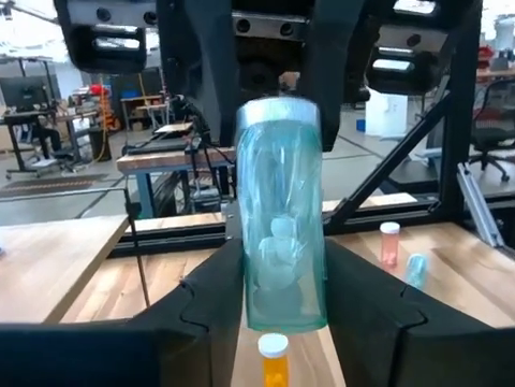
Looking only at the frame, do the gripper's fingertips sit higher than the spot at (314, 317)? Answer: yes
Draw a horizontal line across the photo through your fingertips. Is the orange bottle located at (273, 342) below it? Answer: yes
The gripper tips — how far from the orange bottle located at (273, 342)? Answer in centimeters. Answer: 23.0
